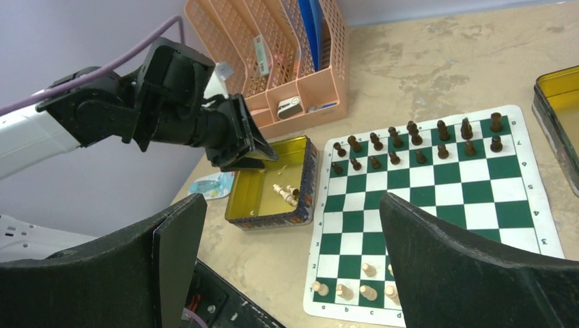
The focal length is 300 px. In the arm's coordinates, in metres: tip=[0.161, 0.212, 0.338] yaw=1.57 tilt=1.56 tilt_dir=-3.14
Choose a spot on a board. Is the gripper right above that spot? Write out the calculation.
Board: at (481, 190)
Where the gripper would land: (421, 318)
Error right in the picture ≈ 0.123 m
Error up in the picture ≈ 0.152 m
Picture right, in the arm's axes = (cos(yaw), sin(yaw)) = (cos(1.57), sin(1.57)) = (0.001, 1.000)
Picture up, in the arm's axes = (-sin(yaw), cos(yaw)) = (-1.000, 0.001)
Move = error right × picture right + error up × picture up = 0.123 × (0.001, 1.000) + 0.152 × (-1.000, 0.001) = (-0.152, 0.123) m
Goal = tip + move = (0.161, 0.212) + (-0.152, 0.123) = (0.009, 0.335) m
Length of the move = √((-0.152)² + 0.123²) = 0.196 m
Lined up (within 0.02 m)? 0.196 ≥ 0.02, so no
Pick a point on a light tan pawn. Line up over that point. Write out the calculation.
Light tan pawn: at (320, 288)
Where the gripper would land: (421, 318)
Error right in the picture ≈ -0.128 m
Error up in the picture ≈ 0.050 m
Picture right, in the arm's axes = (cos(yaw), sin(yaw)) = (cos(1.57), sin(1.57)) = (0.001, 1.000)
Picture up, in the arm's axes = (-sin(yaw), cos(yaw)) = (-1.000, 0.001)
Move = error right × picture right + error up × picture up = -0.128 × (0.001, 1.000) + 0.050 × (-1.000, 0.001) = (-0.050, -0.128) m
Goal = tip + move = (0.161, 0.212) + (-0.050, -0.128) = (0.111, 0.084) m
Length of the move = √((-0.050)² + (-0.128)²) = 0.137 m
Lined up before the move (within 0.02 m)? 0.137 ≥ 0.02, so no
